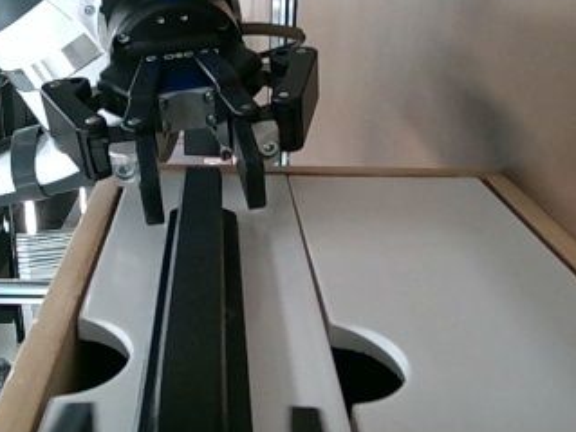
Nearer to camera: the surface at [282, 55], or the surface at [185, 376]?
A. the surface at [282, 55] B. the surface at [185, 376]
B. the surface at [185, 376]
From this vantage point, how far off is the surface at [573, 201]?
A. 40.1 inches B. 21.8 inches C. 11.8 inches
C. 11.8 inches
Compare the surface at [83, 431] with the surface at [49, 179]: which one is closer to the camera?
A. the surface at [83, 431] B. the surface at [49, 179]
A. the surface at [83, 431]
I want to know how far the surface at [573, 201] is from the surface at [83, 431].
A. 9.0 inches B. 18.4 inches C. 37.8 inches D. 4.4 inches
A. 9.0 inches
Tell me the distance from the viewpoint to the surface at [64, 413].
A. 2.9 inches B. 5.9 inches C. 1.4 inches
B. 5.9 inches
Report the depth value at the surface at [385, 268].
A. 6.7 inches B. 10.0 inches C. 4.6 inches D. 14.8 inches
B. 10.0 inches
